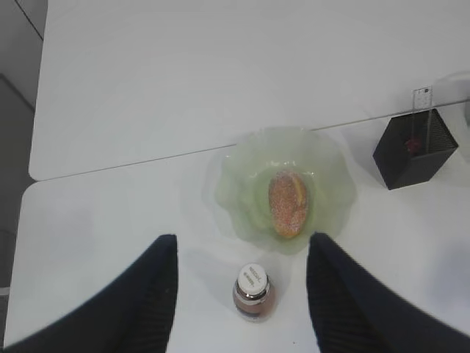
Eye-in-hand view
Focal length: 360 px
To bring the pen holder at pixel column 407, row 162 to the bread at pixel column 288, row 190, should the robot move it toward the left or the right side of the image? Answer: Left
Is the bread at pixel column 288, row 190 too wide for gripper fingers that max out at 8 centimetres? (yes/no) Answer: No
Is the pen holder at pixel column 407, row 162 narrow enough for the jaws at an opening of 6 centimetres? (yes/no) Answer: No
